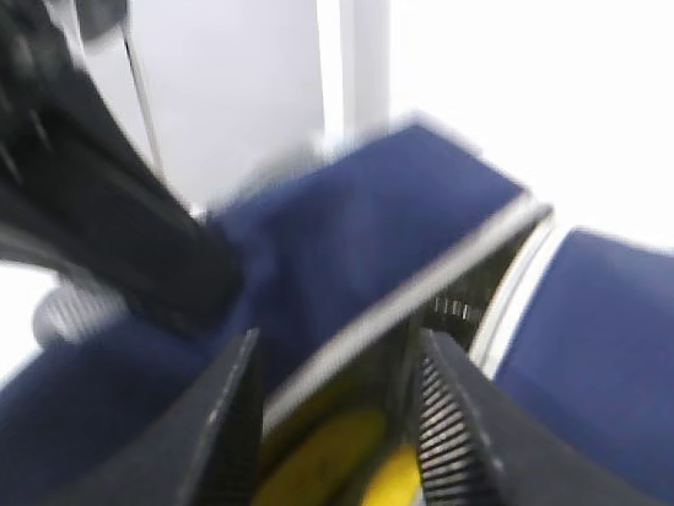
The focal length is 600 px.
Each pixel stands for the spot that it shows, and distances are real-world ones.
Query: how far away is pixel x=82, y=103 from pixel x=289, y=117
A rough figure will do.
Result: 103 cm
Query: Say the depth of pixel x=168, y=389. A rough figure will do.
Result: 16 cm
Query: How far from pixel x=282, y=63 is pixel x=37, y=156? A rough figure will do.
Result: 100 cm
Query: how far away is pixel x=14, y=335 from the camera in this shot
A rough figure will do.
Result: 47 cm
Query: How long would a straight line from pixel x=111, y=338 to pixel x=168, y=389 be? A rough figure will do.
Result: 2 cm
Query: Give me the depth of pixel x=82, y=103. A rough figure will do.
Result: 17 cm
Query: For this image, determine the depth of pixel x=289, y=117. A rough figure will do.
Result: 117 cm
